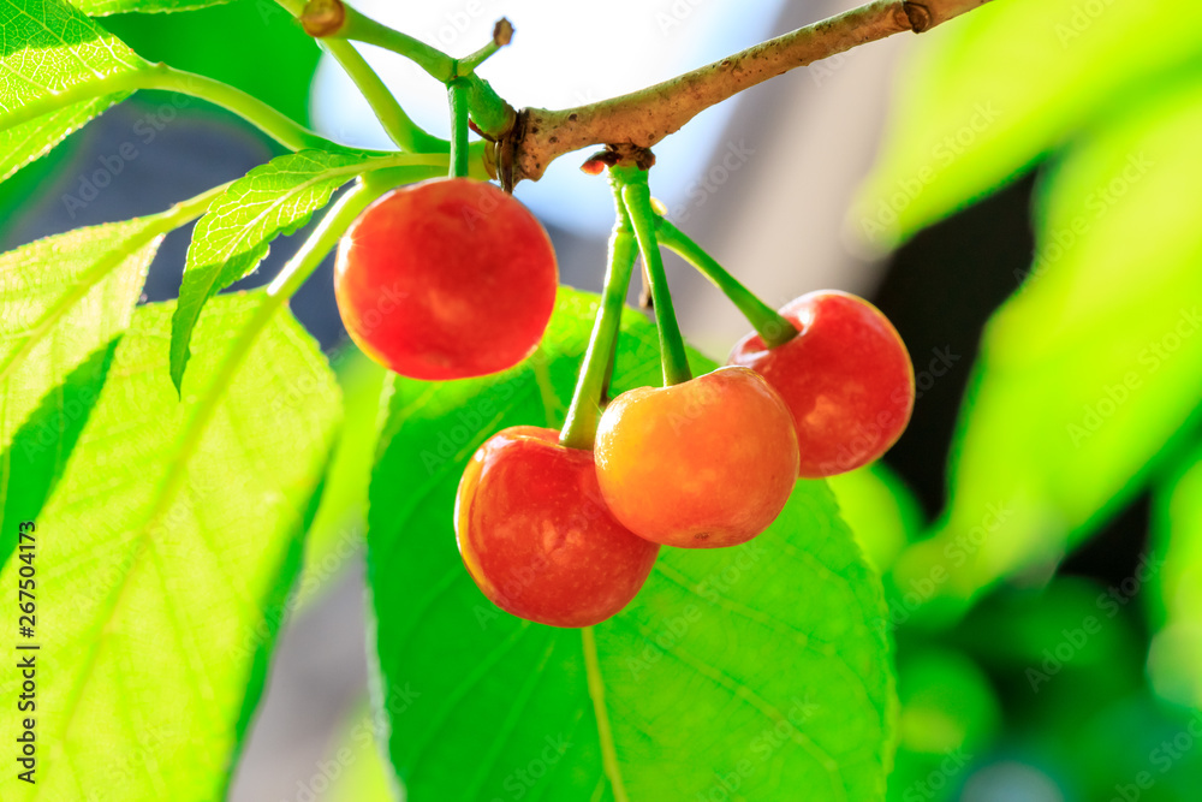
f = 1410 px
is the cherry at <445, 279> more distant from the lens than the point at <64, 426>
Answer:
no
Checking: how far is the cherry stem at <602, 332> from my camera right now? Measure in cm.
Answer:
15.6 cm
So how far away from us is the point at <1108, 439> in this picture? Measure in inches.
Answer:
8.3 in
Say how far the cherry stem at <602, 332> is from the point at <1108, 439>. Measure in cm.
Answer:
9.4 cm
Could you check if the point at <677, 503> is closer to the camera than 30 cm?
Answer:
yes
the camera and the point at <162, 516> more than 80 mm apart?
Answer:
yes
